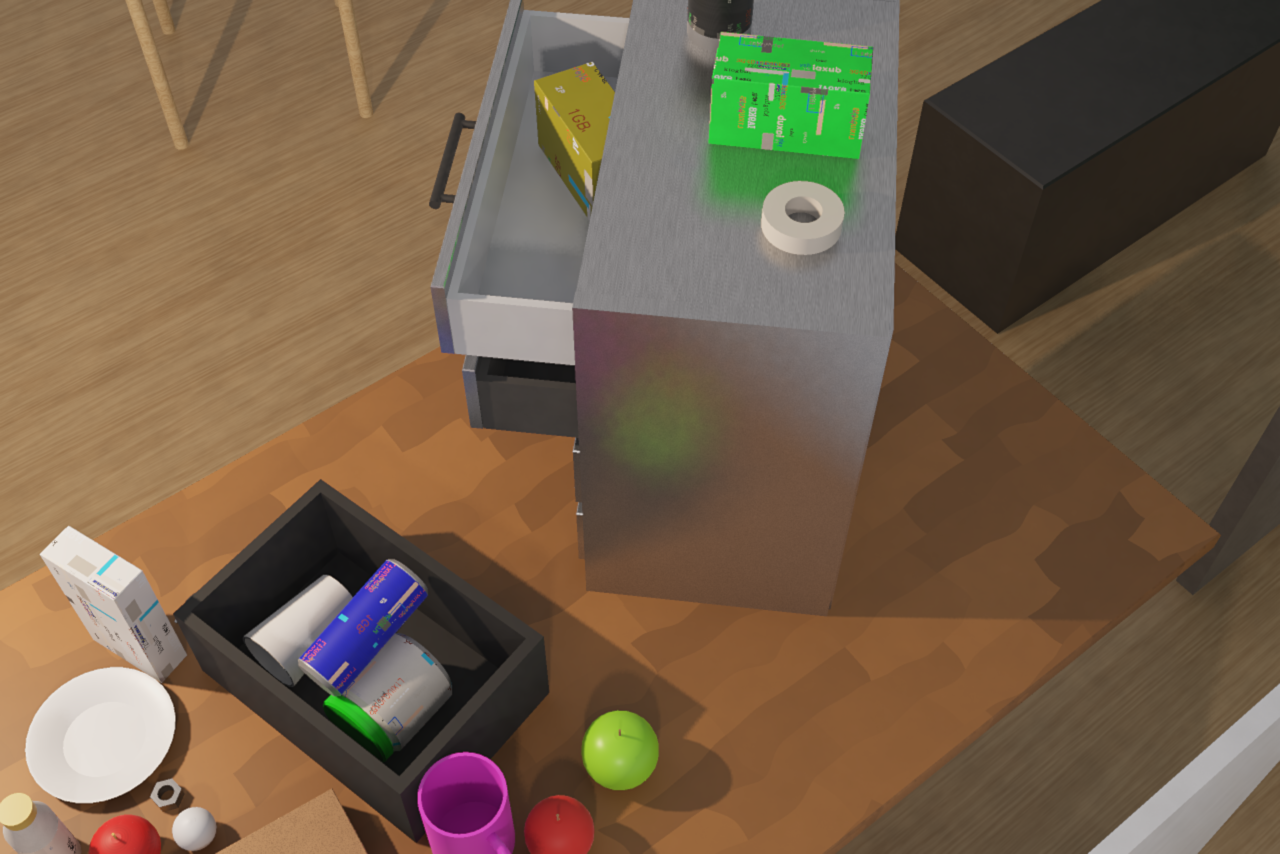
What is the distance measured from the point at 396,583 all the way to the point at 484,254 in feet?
1.068

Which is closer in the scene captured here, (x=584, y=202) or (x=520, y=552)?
(x=584, y=202)

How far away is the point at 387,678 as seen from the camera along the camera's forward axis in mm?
1378

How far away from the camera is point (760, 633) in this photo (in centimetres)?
151.3

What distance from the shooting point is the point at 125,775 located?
140.5cm

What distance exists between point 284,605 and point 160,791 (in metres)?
0.213

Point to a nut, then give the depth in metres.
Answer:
(162, 790), 1.400 metres

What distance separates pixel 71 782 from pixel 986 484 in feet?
3.328

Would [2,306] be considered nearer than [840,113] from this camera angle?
No

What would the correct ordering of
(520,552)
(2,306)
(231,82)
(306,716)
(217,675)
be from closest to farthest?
(306,716)
(217,675)
(520,552)
(2,306)
(231,82)

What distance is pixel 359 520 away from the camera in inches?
57.26

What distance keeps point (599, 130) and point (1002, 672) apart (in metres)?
0.689

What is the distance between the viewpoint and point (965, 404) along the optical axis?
5.566 feet

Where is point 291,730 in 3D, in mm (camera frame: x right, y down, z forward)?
(-339, 295, 1397)

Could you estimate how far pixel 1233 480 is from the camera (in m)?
2.455

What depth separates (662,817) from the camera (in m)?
1.393

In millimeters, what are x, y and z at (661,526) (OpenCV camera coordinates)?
(21, 99, 1423)

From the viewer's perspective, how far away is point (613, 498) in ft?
4.572

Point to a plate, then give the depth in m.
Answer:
(100,735), 1.436 m
